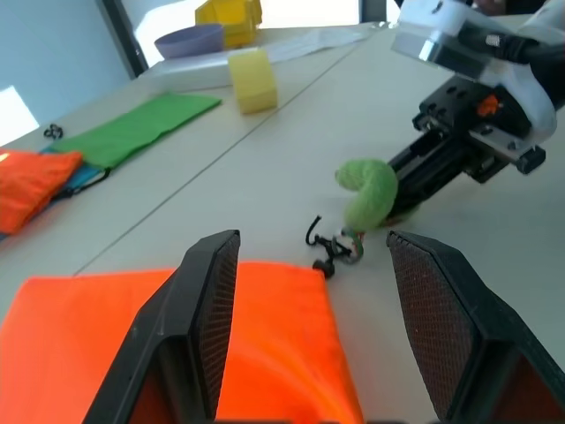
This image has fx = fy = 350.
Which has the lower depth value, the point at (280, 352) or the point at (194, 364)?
point at (194, 364)
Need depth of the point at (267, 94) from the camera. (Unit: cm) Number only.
42.4
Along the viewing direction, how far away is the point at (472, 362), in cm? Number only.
6.3
